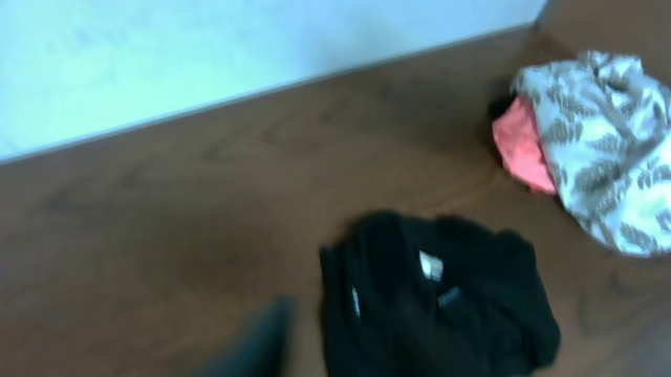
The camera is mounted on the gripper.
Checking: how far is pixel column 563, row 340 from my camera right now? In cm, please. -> Along the camera's viewing axis, pixel column 563, row 340 is 41.1 cm out.
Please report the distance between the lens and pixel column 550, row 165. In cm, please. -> Pixel column 550, row 165 lies at roughly 53.8 cm from the camera.
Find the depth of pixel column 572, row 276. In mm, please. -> Pixel column 572, row 276 appears at a camera distance of 464 mm.
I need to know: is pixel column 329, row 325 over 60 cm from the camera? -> No.
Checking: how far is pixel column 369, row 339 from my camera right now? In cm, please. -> The z-distance from the camera to pixel column 369, row 339 is 33.7 cm.
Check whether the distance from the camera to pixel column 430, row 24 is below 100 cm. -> Yes.
